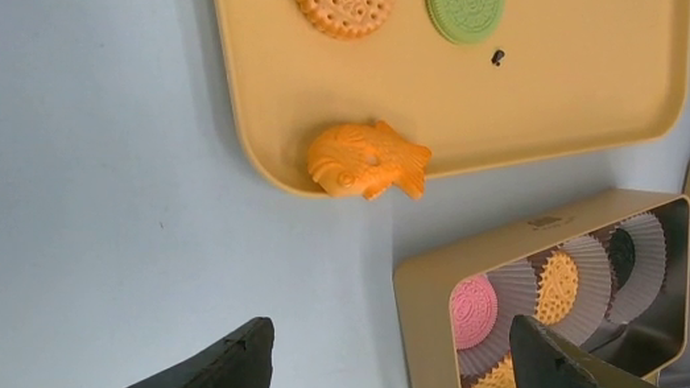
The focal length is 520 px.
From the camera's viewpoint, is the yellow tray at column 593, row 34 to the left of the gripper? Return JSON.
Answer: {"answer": false}
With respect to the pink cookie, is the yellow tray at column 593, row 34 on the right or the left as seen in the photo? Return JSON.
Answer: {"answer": "right"}
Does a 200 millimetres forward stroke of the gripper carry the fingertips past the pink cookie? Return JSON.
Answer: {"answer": true}
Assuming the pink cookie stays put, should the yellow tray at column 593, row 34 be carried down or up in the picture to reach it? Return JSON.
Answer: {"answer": "down"}
